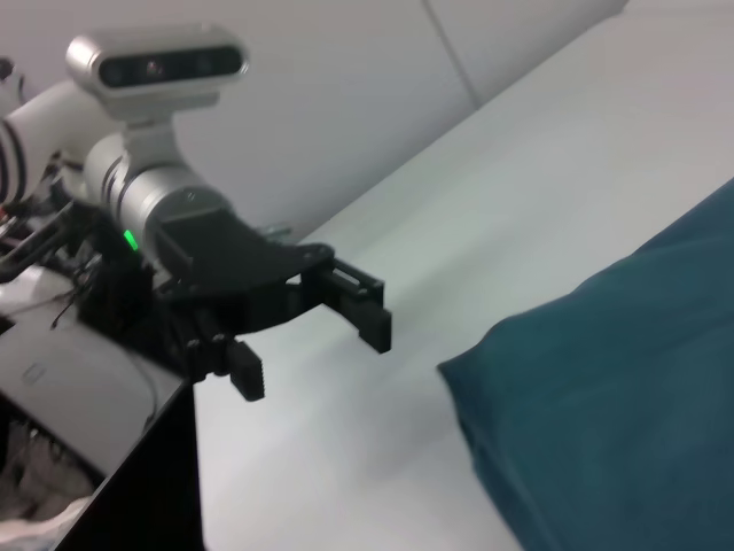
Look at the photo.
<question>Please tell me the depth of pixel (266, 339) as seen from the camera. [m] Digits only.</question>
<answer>0.658</answer>
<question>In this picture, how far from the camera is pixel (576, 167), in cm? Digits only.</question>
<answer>56.4</answer>
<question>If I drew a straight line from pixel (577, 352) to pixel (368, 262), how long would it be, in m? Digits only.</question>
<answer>0.307</answer>
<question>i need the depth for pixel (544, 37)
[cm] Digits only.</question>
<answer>83.1</answer>
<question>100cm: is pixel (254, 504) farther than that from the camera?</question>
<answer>no</answer>
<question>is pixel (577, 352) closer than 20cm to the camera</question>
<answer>no</answer>
